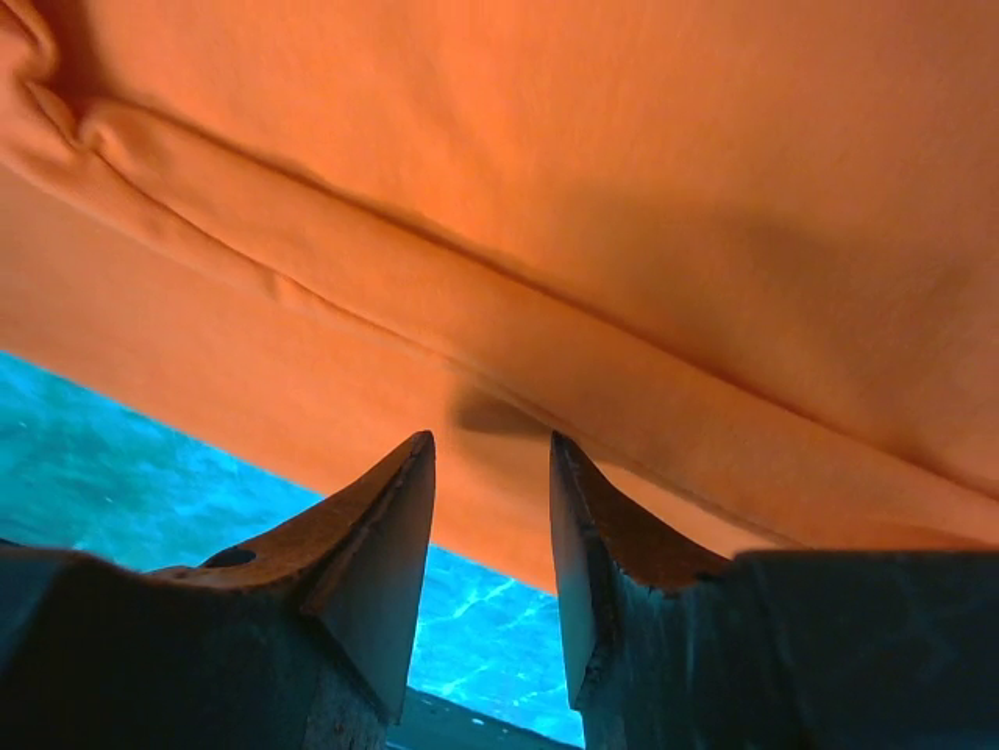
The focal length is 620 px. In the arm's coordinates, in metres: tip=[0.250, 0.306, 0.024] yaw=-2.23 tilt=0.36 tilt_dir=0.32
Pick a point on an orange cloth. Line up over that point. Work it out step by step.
Orange cloth: at (684, 235)
Where the gripper would land: (501, 425)
Offset right in the picture: about 0.036 m
Offset up in the picture: about 0.057 m
Picture right, in the arm's axes = (cos(yaw), sin(yaw)) = (cos(-2.23), sin(-2.23)) = (-0.612, -0.790)
Picture up, in the arm's axes = (-sin(yaw), cos(yaw)) = (0.790, -0.612)
Move = offset right * picture right + offset up * picture up = 0.036 * (-0.612, -0.790) + 0.057 * (0.790, -0.612) = (0.023, -0.063) m
New position = tip + move = (0.250, 0.306) + (0.023, -0.063) = (0.273, 0.243) m
Length of the move = sqrt(0.023^2 + (-0.063)^2) = 0.067 m
Already lined up (within 0.02 m)? 0.067 >= 0.02, so no
